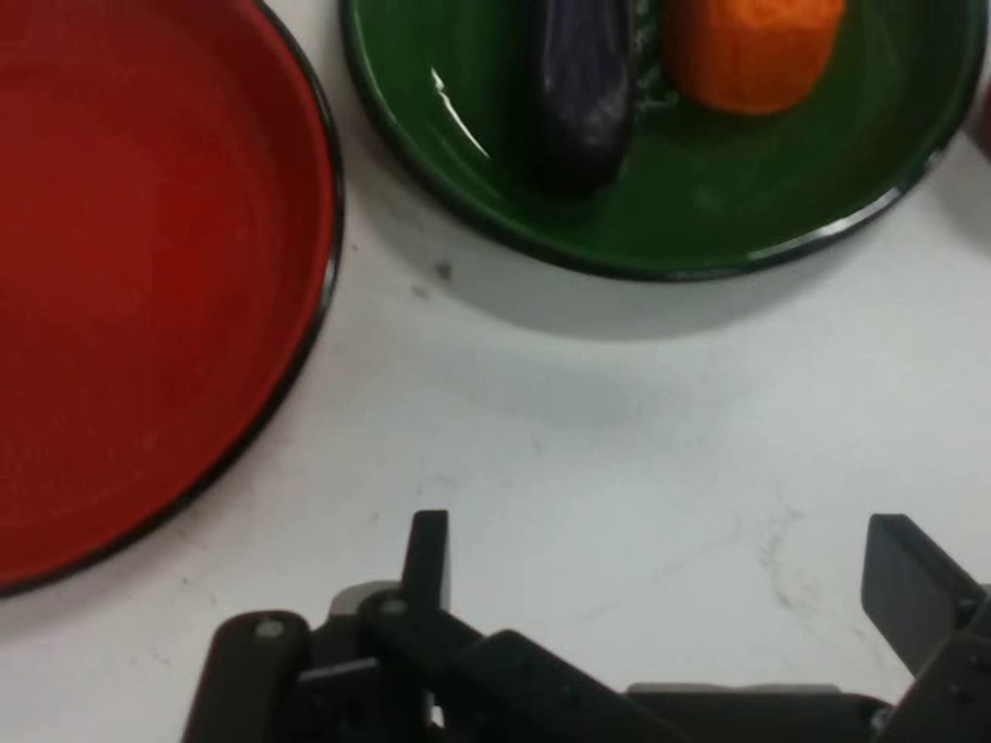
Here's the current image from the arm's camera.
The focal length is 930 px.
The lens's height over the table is 305 mm.
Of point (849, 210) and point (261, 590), point (849, 210) is higher.
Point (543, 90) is 43 mm above the table.
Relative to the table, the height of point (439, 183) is 33 mm.
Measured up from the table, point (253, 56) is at 32 mm.
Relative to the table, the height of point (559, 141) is 38 mm.
